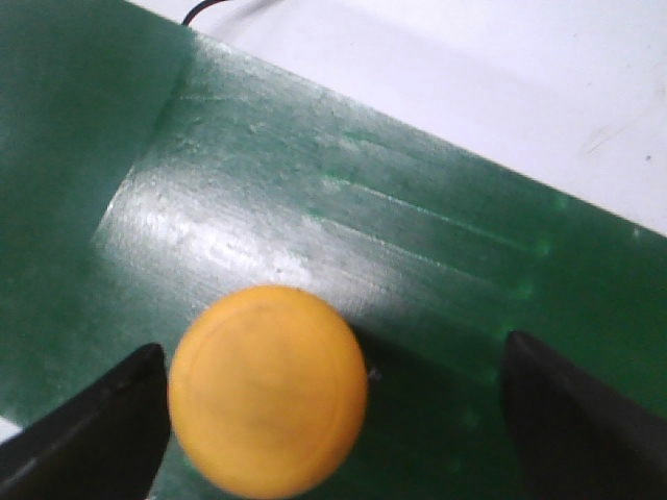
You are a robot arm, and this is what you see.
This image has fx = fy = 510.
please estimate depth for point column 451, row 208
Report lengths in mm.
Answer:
174 millimetres
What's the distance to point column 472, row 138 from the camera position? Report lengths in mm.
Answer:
254 millimetres
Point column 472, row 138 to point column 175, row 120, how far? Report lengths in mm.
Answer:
144 millimetres
